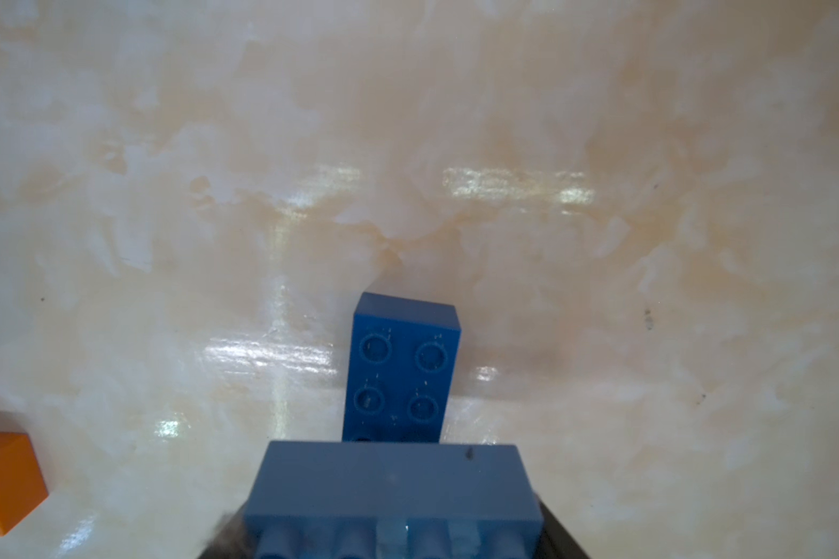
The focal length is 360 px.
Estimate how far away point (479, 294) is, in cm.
12.1
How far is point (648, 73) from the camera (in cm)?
10.0
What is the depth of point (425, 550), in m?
0.069
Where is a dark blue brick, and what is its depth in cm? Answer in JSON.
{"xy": [418, 519], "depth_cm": 7.1}
